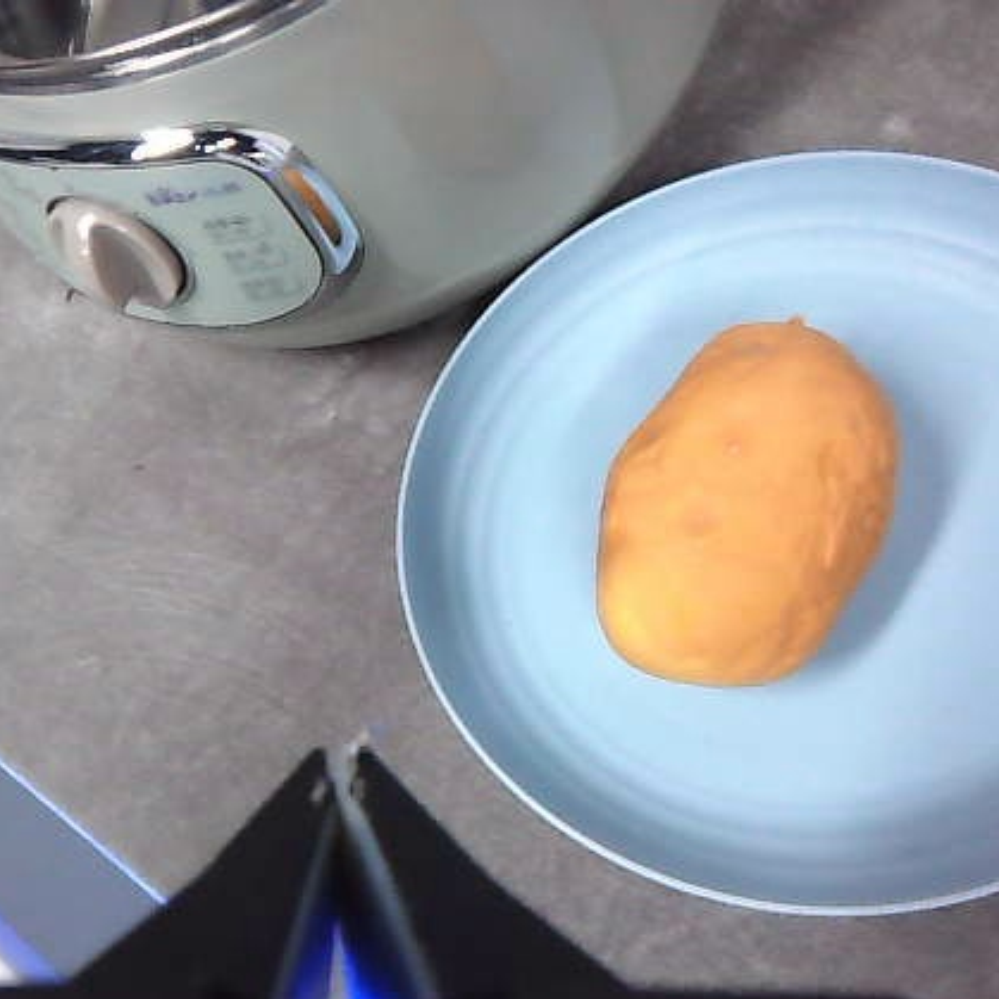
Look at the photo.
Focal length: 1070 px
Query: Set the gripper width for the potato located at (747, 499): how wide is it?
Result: roughly 5.9 centimeters
